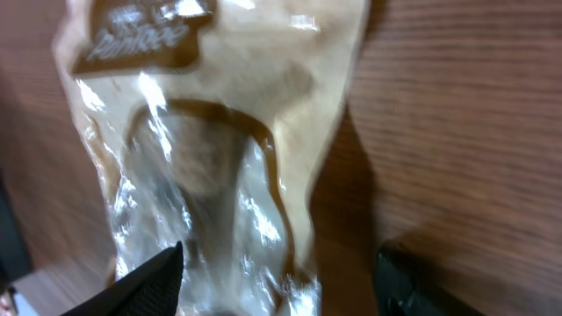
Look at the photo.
Query: How far is the bag at (219, 132) located from point (145, 94)? Roughly is fine.
Result: 31 millimeters
Query: Taking 40 millimeters as the threshold, is the bag at (219, 132) beyond it from the camera?
Result: Yes
Query: What's the straight distance from point (346, 74) over to point (174, 284)? Roughly is fine.
Result: 83 millimeters
Query: Give me the depth of point (188, 53). Roughly is fine.
Result: 90 millimeters
Query: what depth is point (417, 154) at
Roughly is fine.
Result: 80 millimeters
Query: Tell me if point (298, 161) is nearer to the camera than 200 millimeters.
Result: Yes
Query: Checking: how far is point (298, 161) from point (417, 154)? Roughly is fine.
Result: 35 millimeters
